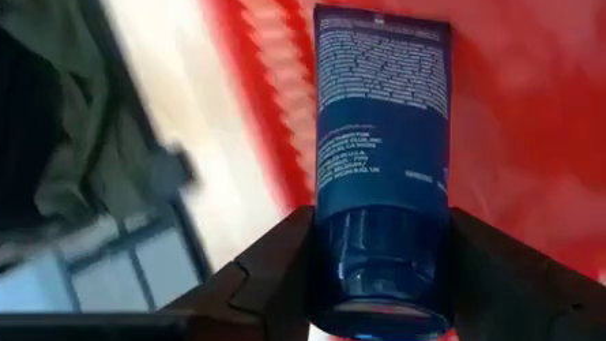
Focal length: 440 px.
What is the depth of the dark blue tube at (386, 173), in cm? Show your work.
Actual size ~ 2.8 cm
Opposite edges: (316, 173), (447, 173)
Size in the image = 447 - 316 = 131 px
Depth = focal length * actual size / size in the image = 440 * 2.8 / 131 = 9.4 cm
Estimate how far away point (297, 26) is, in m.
0.196
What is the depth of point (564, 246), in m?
0.151
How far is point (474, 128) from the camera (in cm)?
16.1
